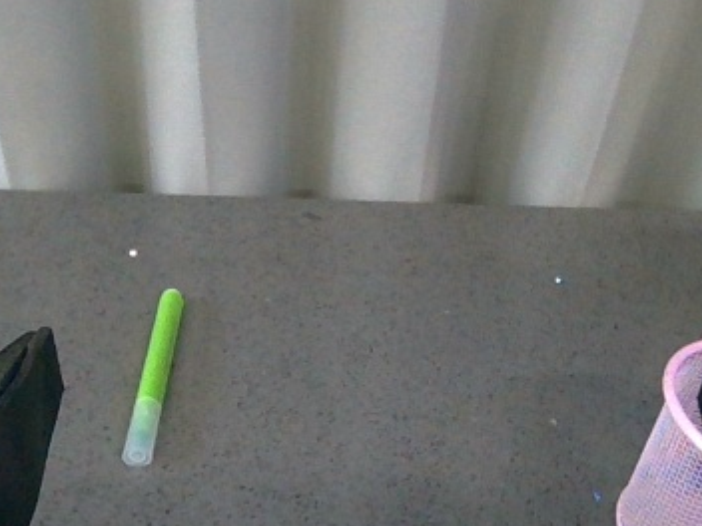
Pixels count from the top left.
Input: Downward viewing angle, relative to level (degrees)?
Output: approx. 37°
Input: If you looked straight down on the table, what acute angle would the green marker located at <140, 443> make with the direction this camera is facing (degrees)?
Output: approx. 6°
